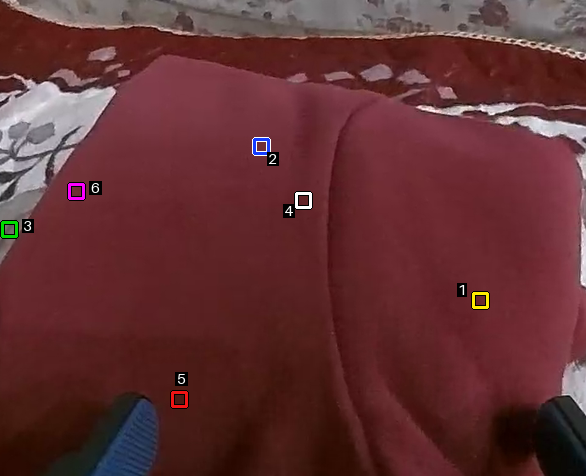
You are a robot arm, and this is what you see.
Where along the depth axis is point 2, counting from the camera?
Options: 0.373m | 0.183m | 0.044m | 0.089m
0.183m
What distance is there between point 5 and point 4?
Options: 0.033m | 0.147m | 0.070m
0.070m
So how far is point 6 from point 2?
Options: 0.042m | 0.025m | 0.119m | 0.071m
0.071m
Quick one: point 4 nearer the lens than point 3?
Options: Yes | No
Yes
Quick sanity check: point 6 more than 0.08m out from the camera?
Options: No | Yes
Yes
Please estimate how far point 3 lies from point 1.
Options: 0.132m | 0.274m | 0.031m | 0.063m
0.274m
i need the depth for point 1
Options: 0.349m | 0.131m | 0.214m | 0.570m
0.131m
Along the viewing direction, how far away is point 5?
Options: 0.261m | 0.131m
0.131m
